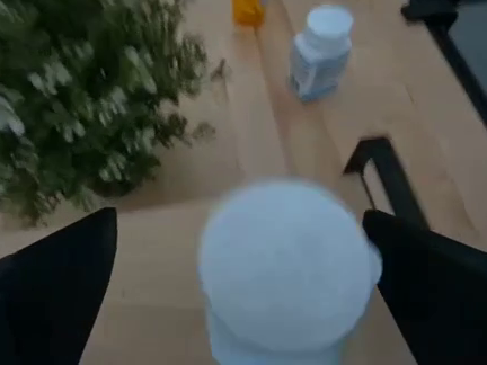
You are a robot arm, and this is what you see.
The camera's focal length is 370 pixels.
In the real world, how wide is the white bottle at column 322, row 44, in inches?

To grasp the white bottle at column 322, row 44, the gripper must open about 2.0 inches.

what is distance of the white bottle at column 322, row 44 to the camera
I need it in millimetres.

Measured from the camera, the white bottle at column 322, row 44 is 324 millimetres away.

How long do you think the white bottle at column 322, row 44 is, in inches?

The estimate for the length of the white bottle at column 322, row 44 is 3.7 inches.

